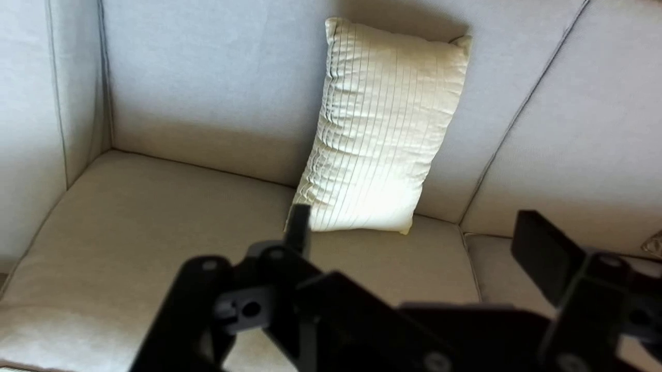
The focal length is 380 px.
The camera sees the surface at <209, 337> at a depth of 8.5 cm.
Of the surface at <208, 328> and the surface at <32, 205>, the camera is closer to the surface at <208, 328>.
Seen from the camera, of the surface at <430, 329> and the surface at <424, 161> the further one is the surface at <424, 161>.
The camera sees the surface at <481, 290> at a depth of 79.5 cm.
